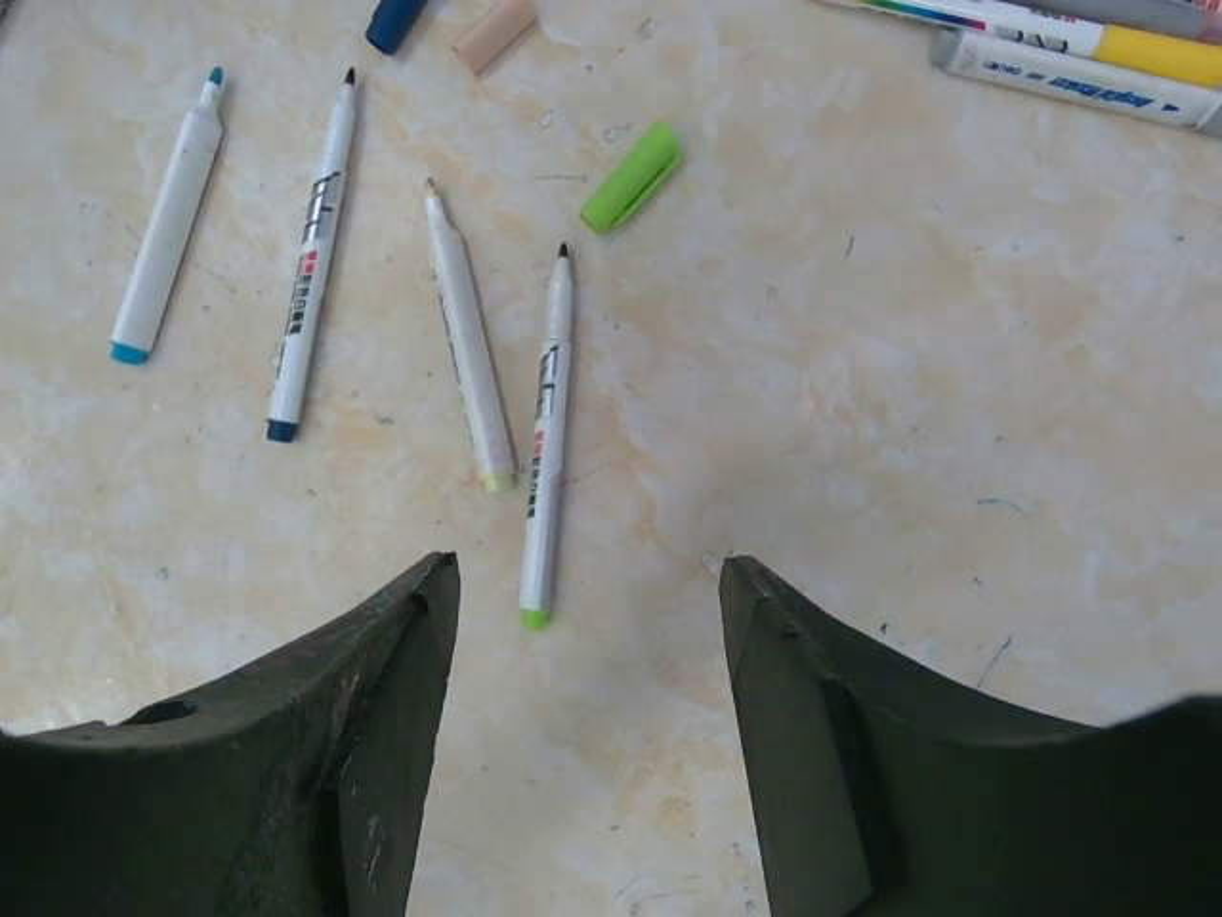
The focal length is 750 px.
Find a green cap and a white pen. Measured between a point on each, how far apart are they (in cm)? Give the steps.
Green cap: at (655, 157), depth ~ 25.4 cm
White pen: at (333, 172), depth ~ 26.2 cm
Offset in the image plane ~ 11.3 cm
Depth offset = 26.2 - 25.4 = 0.8 cm
Distance = sqrt(offset in the image plane**2 + depth offset**2) = sqrt(11.3**2 + 0.8**2) = 11.3 cm
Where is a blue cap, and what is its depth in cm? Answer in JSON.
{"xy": [384, 37], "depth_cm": 26.0}
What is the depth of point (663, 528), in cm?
26.4
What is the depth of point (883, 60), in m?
0.258
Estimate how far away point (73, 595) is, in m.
0.277
